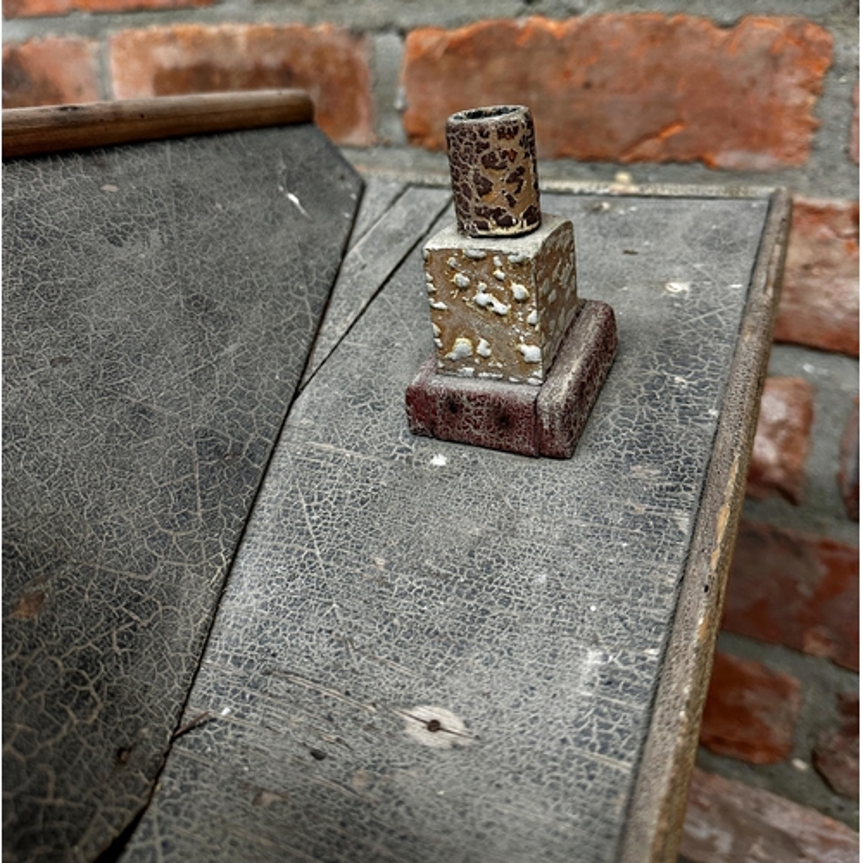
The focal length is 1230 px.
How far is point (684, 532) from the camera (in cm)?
45.8
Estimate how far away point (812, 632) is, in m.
0.686
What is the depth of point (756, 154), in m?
0.629
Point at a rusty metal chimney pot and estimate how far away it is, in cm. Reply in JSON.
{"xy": [494, 171], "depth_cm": 47.5}
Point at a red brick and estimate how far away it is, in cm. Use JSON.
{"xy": [630, 85], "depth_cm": 64.2}
